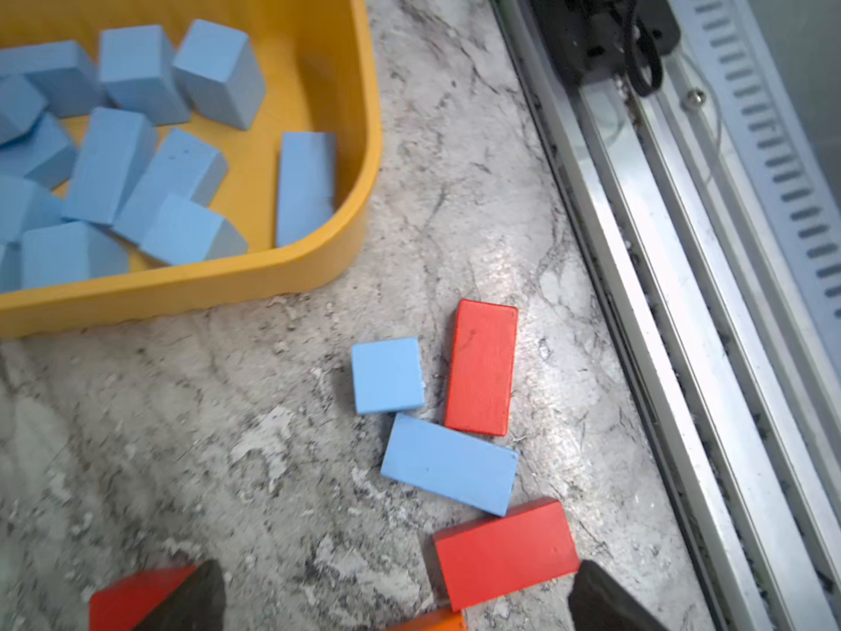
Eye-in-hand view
1. how far should the hand go to the side and up or down to be in front of the blue cube seen at (x=221, y=79)
Answer in centimetres.
left: 8.0 cm, then up: 11.4 cm
2. How far forward of the tool tip is the blue cube seen at (x=221, y=79), along the tool axis? Answer in centimetres.
15.9 cm
